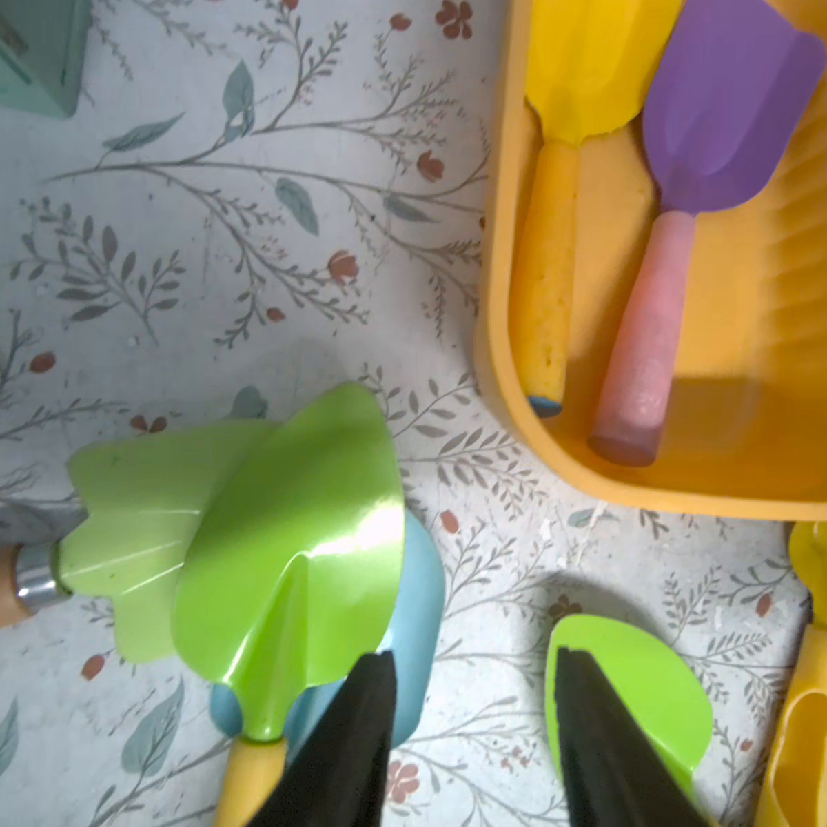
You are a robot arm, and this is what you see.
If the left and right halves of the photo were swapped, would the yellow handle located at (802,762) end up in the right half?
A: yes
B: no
B
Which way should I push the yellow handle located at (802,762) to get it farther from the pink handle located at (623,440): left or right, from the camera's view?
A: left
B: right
B
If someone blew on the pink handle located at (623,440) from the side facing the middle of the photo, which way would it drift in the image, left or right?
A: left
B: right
B
